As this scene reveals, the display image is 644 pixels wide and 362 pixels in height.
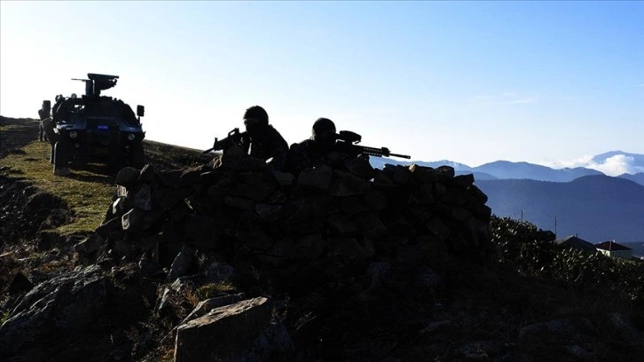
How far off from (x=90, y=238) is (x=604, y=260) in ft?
27.1

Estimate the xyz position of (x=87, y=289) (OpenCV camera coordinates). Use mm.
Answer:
(-2715, 1257, 7141)

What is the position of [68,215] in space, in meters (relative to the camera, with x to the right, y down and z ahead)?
(-5.07, 0.68, 12.34)

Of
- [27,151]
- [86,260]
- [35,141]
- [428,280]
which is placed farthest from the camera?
[35,141]

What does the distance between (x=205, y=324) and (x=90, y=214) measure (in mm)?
7828

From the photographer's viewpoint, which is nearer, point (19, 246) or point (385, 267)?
point (385, 267)

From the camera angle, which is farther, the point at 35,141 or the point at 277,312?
the point at 35,141

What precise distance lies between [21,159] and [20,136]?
1297cm

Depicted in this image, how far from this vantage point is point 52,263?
30.4ft

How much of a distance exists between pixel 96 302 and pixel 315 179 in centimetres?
291

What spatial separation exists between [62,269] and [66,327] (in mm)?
2109

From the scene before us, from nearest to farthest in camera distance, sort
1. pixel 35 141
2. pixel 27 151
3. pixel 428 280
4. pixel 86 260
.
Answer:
1. pixel 428 280
2. pixel 86 260
3. pixel 27 151
4. pixel 35 141

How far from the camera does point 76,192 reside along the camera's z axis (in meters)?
14.6

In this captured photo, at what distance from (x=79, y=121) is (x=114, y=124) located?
4.12 ft

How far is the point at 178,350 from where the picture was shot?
5340mm

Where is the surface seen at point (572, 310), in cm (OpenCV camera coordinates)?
(239, 123, 588)

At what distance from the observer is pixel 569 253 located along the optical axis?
938 cm

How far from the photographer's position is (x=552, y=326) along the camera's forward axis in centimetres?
557

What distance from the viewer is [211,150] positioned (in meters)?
9.23

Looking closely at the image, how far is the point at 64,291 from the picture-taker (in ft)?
23.3

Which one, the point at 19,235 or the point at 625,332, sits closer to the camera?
the point at 625,332

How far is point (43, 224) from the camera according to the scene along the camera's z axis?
1223 centimetres

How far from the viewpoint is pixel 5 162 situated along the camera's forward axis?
2095cm
